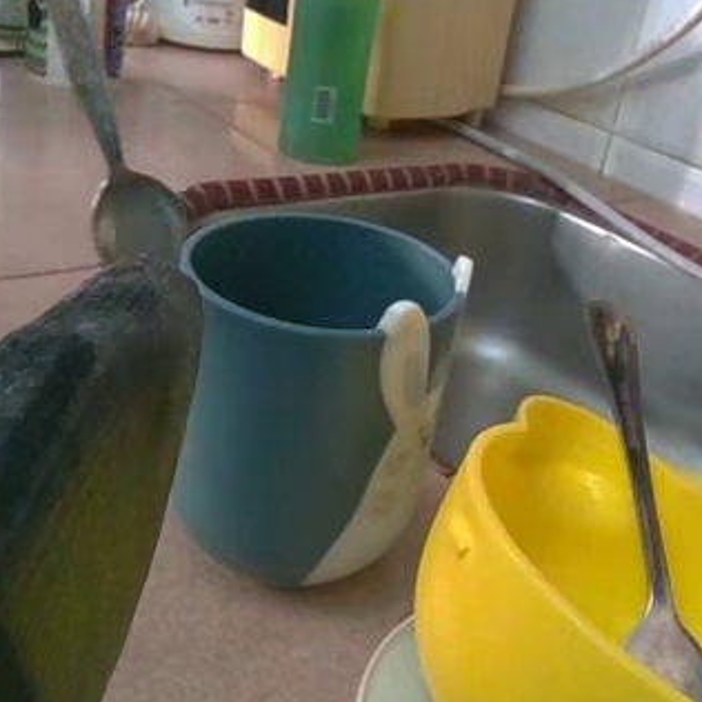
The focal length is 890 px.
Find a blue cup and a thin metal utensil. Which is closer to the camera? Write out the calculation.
Blue cup: pixel (281, 507), depth ≈ 24.9 cm
Thin metal utensil: pixel (660, 640), depth ≈ 21.0 cm
Compare the depths: 21.0 < 24.9
Closer: thin metal utensil
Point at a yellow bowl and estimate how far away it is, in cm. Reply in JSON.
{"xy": [532, 585], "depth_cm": 15.9}
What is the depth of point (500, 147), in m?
0.785
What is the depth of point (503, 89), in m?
0.853
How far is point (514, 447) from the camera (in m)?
0.227
